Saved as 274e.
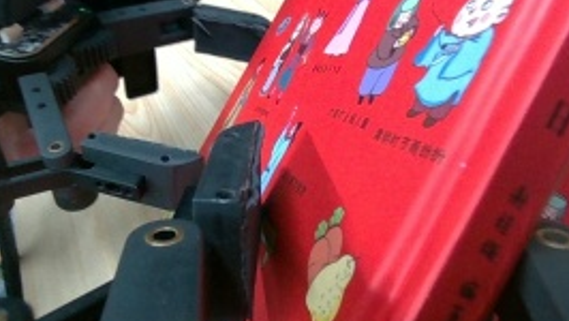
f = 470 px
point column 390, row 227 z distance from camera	2.5 inches.
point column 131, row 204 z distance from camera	11.8 inches.
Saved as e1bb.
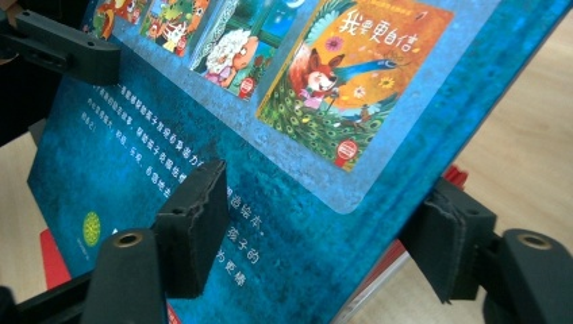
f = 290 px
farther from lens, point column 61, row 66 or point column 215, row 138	Point column 61, row 66.
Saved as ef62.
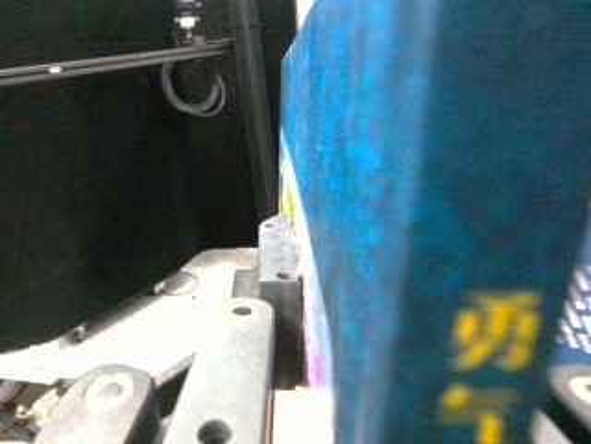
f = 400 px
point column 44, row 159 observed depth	47.8 inches.
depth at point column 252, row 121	63.1 inches.
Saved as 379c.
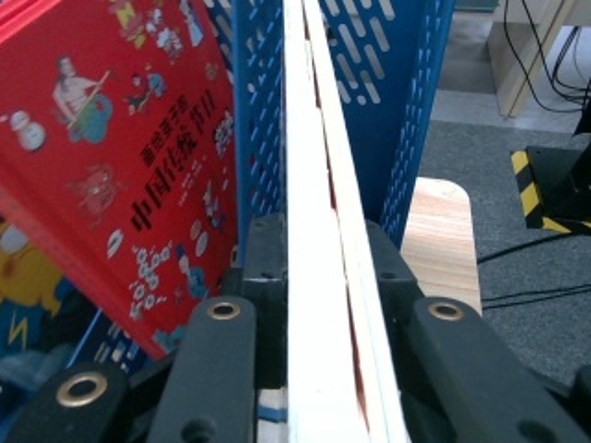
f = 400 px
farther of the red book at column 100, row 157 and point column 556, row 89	Point column 556, row 89.
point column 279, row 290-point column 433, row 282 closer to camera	Point column 279, row 290.
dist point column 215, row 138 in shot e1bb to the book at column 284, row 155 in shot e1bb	1.1 inches.
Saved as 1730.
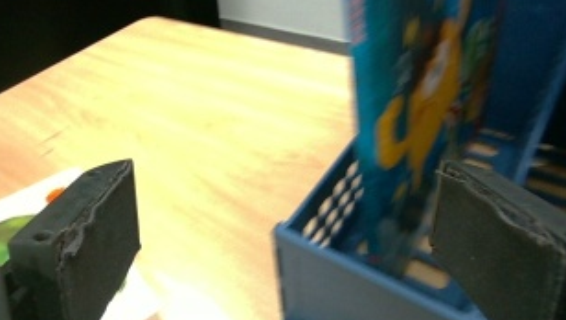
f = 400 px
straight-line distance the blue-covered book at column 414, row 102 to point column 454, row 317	3.7 inches.
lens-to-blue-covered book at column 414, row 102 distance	7.6 inches.
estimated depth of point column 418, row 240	10.6 inches.
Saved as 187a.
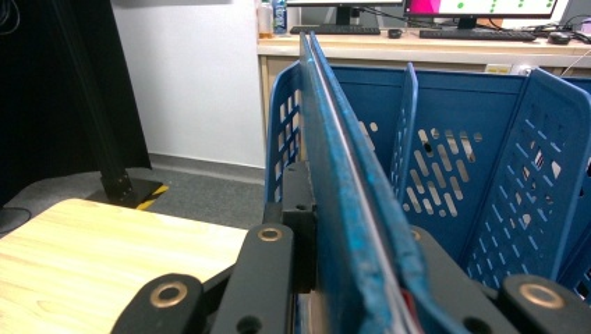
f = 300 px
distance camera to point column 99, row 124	53.8 inches.
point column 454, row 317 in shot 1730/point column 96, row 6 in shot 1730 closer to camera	Point column 454, row 317 in shot 1730.
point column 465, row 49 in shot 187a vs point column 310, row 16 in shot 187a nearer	Point column 465, row 49 in shot 187a.
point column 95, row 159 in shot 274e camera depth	6.4 inches.
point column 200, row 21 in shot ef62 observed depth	57.0 inches.
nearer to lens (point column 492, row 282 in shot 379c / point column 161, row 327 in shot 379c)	Point column 161, row 327 in shot 379c.
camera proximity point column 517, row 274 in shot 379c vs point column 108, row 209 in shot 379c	Point column 108, row 209 in shot 379c.
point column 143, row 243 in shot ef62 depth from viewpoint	63.3 inches.
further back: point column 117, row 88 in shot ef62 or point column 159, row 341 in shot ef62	Point column 159, row 341 in shot ef62.
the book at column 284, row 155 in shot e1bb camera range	3.5 inches.
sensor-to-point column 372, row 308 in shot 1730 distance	6.8 inches.
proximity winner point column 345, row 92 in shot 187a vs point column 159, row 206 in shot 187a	Point column 345, row 92 in shot 187a.
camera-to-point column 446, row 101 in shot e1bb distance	2.6 inches.
